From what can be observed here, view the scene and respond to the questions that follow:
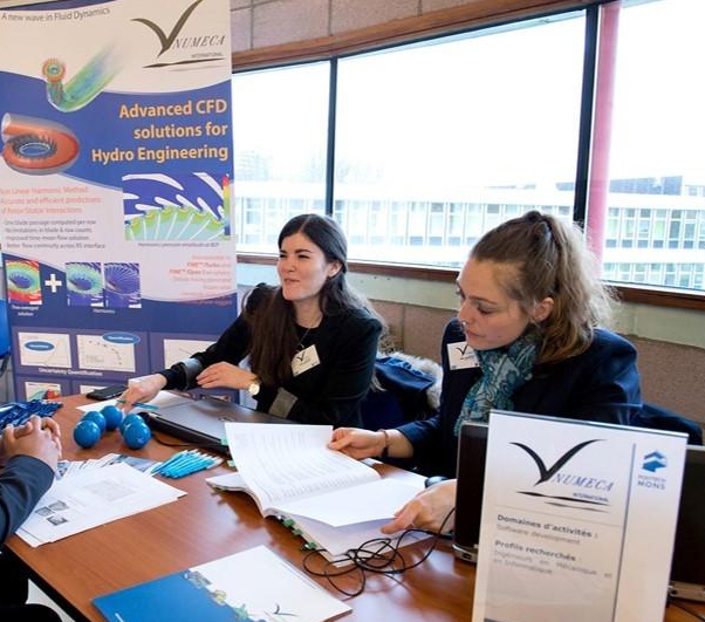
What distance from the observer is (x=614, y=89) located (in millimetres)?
2360

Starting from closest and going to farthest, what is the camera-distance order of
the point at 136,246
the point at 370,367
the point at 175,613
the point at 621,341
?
1. the point at 175,613
2. the point at 621,341
3. the point at 370,367
4. the point at 136,246

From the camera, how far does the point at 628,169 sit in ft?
7.77

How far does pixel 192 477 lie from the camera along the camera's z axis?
1.38 meters

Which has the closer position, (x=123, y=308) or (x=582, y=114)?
(x=582, y=114)

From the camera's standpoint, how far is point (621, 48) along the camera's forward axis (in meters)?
2.33

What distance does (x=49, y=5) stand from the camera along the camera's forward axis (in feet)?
9.20

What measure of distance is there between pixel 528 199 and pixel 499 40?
0.70 m

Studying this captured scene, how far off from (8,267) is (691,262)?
9.70 feet

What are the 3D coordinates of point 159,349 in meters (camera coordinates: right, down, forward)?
(-0.90, 0.18, 2.93)

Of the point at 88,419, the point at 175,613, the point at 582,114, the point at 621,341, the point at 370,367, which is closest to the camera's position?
the point at 175,613

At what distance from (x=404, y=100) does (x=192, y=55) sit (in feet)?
3.29

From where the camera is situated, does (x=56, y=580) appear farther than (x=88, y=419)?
No

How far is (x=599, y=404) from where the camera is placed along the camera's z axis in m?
1.23

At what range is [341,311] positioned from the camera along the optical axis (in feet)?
6.89

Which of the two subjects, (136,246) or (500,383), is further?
(136,246)

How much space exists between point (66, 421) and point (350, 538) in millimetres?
1031

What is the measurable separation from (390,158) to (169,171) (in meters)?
1.07

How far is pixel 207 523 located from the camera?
1.16m

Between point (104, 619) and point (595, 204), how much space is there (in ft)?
7.25

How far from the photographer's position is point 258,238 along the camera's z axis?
3710 mm

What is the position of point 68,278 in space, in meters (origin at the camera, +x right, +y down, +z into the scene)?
(-1.34, -0.15, 2.95)

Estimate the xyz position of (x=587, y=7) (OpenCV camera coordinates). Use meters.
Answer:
(0.88, -1.13, 2.36)
